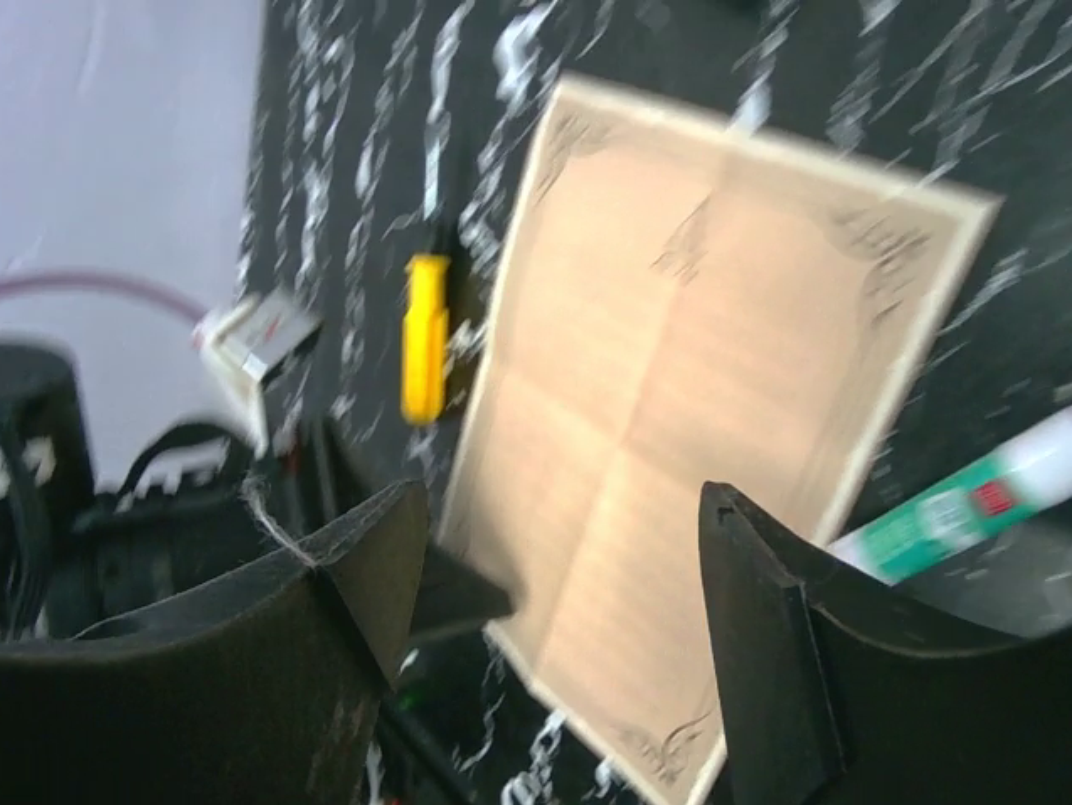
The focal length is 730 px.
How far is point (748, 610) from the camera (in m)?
0.10
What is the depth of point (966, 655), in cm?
4.4
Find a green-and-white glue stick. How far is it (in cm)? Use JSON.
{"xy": [1067, 453], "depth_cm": 18.1}
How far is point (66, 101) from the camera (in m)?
0.46
